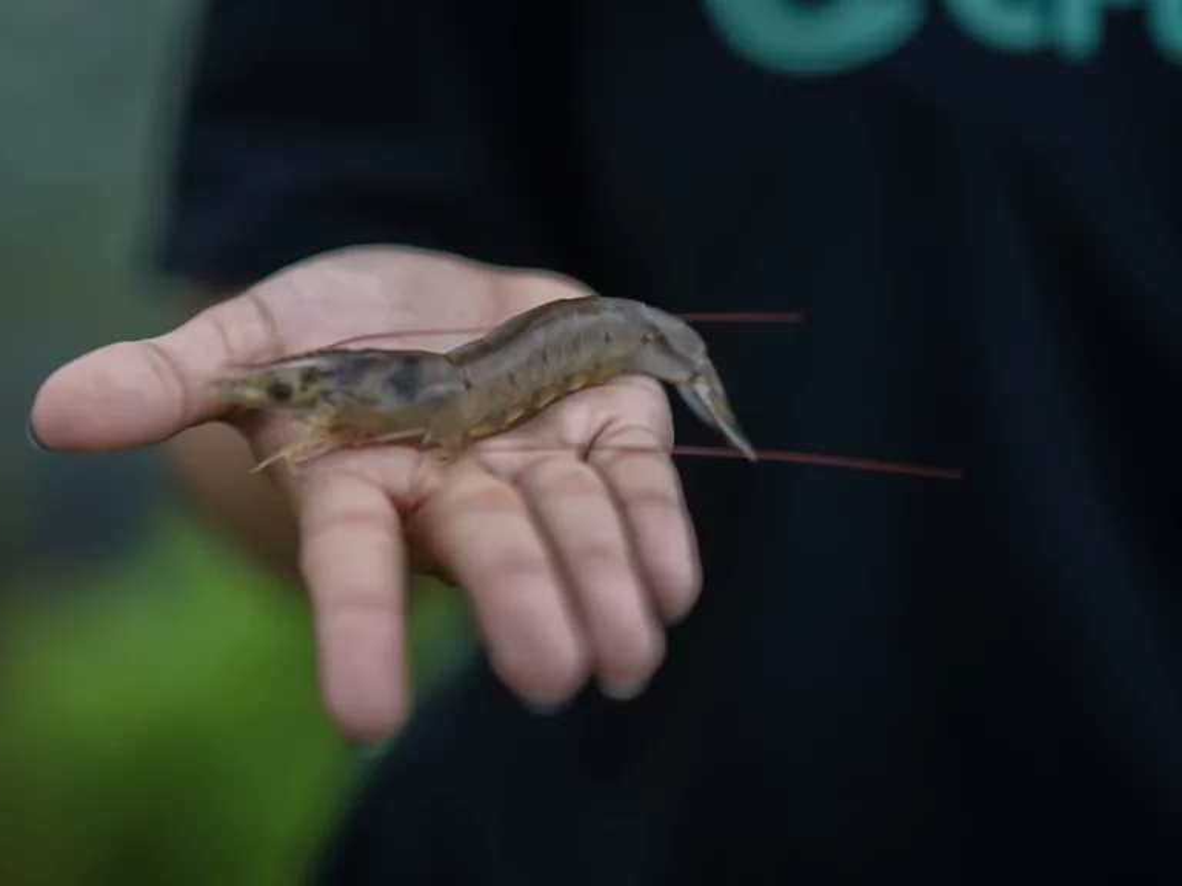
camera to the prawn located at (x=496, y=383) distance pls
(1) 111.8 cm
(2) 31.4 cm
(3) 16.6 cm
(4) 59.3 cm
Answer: (2) 31.4 cm
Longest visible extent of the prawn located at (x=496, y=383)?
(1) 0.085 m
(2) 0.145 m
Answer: (2) 0.145 m
